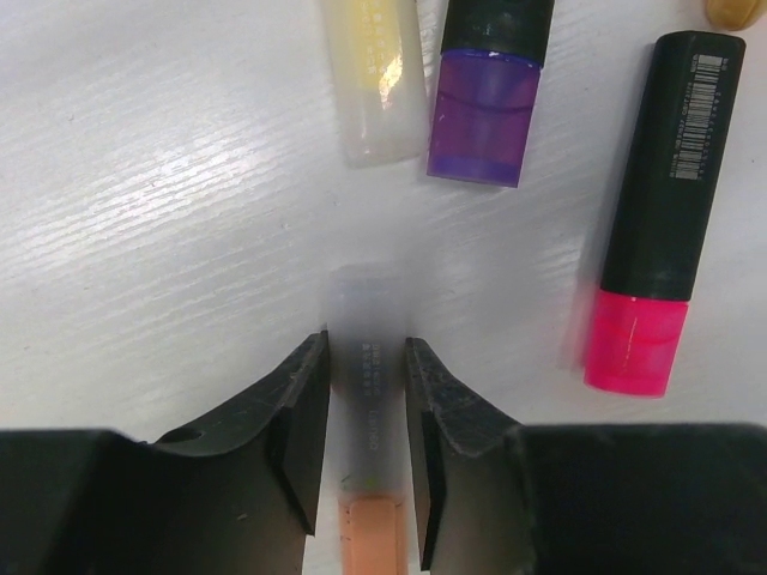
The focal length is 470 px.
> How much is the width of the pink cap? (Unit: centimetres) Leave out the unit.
2.7
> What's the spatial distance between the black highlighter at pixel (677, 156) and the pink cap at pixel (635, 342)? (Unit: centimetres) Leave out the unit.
5.4
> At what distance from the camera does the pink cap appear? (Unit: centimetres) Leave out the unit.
14.0
